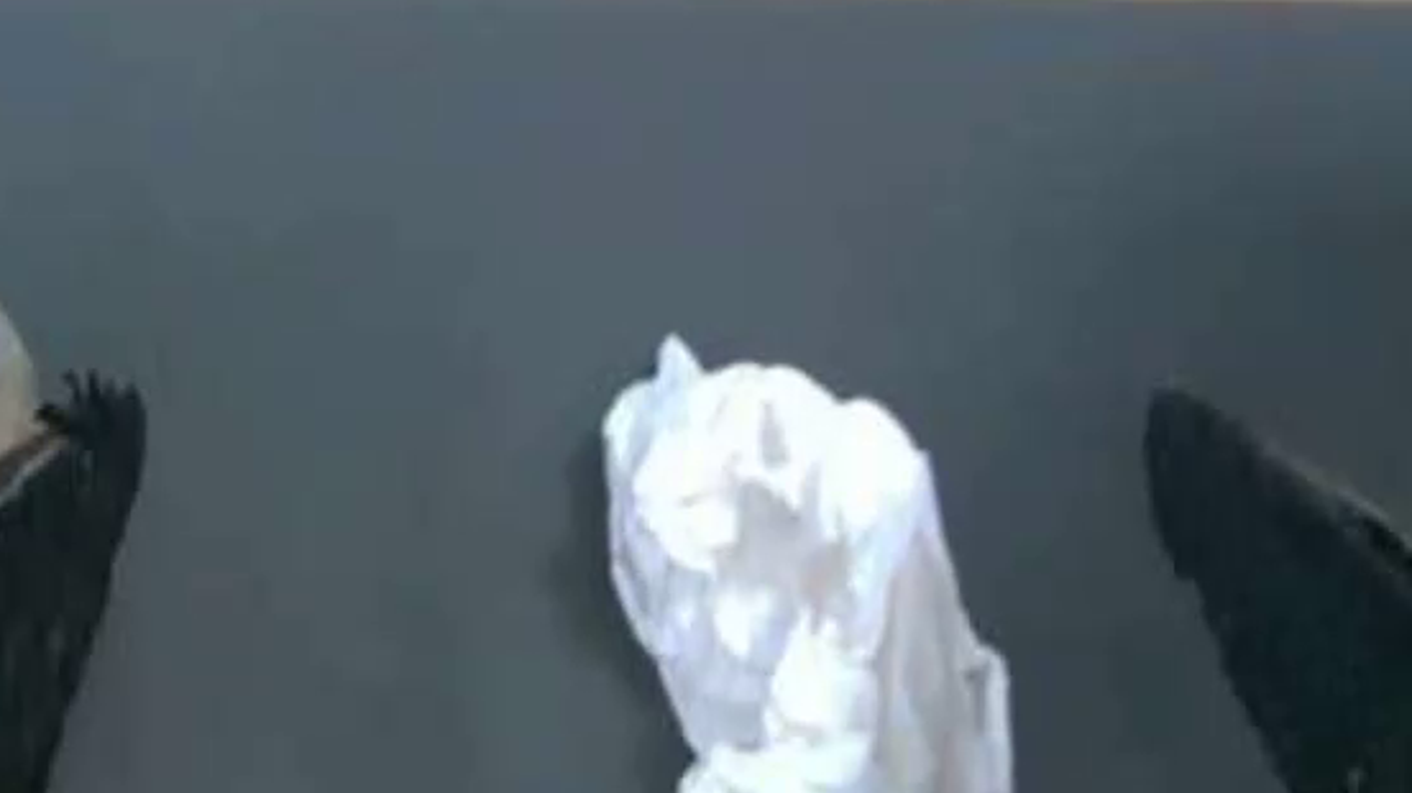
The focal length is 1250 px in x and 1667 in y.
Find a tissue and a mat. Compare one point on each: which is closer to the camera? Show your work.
Tissue: at (812, 663), depth ≈ 13.8 cm
Mat: at (407, 172), depth ≈ 22.5 cm
Comparison: 13.8 < 22.5
Closer to the camera: tissue
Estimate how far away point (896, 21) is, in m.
0.252
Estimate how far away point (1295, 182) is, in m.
0.233
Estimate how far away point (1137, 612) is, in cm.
18.6
